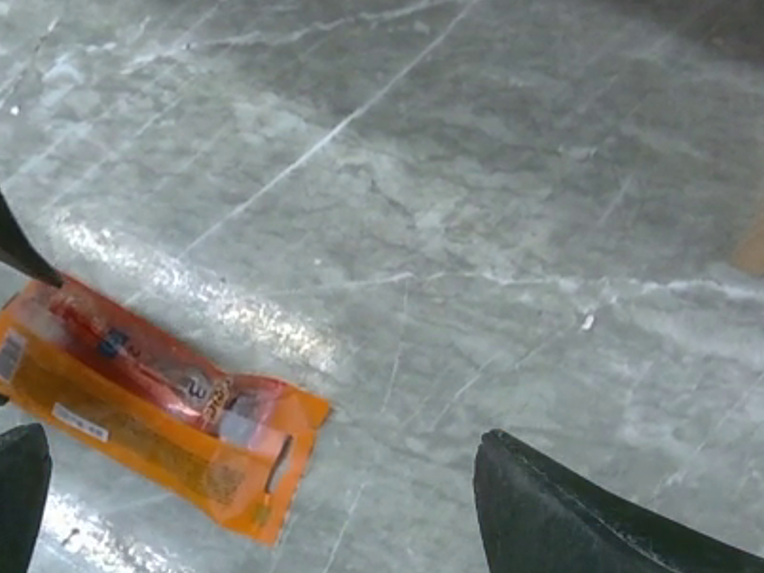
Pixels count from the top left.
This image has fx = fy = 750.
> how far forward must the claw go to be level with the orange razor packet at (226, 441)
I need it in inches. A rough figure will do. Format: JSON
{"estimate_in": 4}
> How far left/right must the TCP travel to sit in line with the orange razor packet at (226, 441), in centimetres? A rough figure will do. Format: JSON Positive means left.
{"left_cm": 2}
